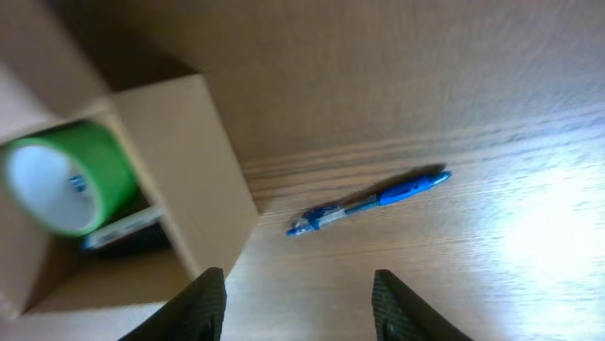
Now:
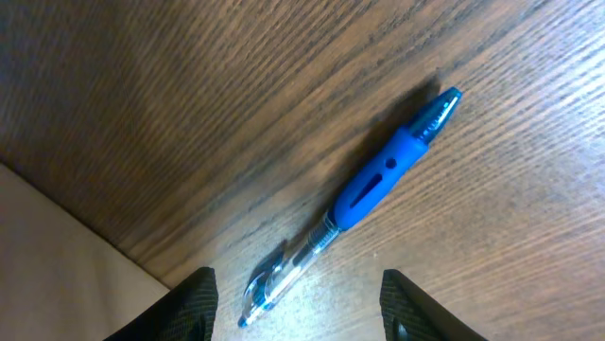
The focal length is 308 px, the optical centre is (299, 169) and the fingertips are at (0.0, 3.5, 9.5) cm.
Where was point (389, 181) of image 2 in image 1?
[411, 193]
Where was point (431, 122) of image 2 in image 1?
[437, 179]
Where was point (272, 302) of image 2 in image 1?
[320, 227]
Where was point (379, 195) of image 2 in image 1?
[404, 197]
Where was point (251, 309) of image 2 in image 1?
[305, 227]
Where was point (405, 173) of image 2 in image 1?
[418, 192]
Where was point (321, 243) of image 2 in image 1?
[365, 207]
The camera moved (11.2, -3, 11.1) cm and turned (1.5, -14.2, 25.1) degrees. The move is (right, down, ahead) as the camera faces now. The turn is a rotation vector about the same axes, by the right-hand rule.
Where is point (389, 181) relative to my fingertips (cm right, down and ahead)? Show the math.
Match in image 1: (411, 193)
Lens distortion: small
With the camera's turn undone = (411, 193) rotated by (-1.5, 14.2, -25.1) degrees = (507, 130)
Disparity in x = 507 - 389 = 118 px
Pixels from centre = 507 - 299 = 208 px
Depth = (focal length * move right - pixels from centre * move ahead) / disparity = (308 * 11.2 - 208 * 11.1) / 118 = (3449.6 - 2308.8) / 118 = 1140.8 / 118 = 9.7 cm
Right of the camera = (x - centre x) * depth / focal length = (389 - 299) * 9.7 / 308 = 2.8 cm
Down from the camera = (y - centre y) * depth / focal length = (181 - 169) * 9.7 / 308 = 0.4 cm
From the fingertips = (right, down, depth) - fingertips = (2.8, 0.4, 9.7) - (0.0, 3.5, 9.5) = (2.8, -3.1, 0.2) cm
Would the fingertips close on that exact spot? no
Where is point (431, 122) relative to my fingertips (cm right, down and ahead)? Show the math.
Match in image 1: (437, 179)
Lens distortion: small
With the camera's turn undone = (437, 179) rotated by (-1.5, 14.2, -25.1) degrees = (531, 102)
Disparity in x = 531 - 431 = 100 px
Pixels from centre = 531 - 299 = 232 px
Depth = (focal length * move right - pixels from centre * move ahead) / disparity = (308 * 11.2 - 232 * 11.1) / 100 = (3449.6 - 2575.2) / 100 = 874.4 / 100 = 8.7 cm
Right of the camera = (x - centre x) * depth / focal length = (431 - 299) * 8.7 / 308 = 3.7 cm
Down from the camera = (y - centre y) * depth / focal length = (122 - 169) * 8.7 / 308 = -1.3 cm
From the fingertips = (right, down, depth) - fingertips = (3.7, -1.3, 8.7) - (0.0, 3.5, 9.5) = (3.7, -4.8, -0.8) cm
Would the fingertips close on that exact spot? no
